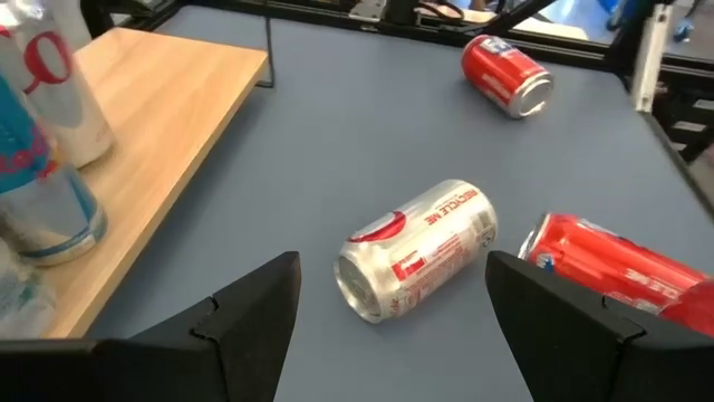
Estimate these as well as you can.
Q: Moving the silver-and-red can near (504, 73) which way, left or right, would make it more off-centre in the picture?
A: right
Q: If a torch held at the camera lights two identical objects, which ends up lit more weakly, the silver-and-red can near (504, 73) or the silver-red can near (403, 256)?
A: the silver-and-red can
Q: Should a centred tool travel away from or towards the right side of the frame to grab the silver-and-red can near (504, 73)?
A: towards
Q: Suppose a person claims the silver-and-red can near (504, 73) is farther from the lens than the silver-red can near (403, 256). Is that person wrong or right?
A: right
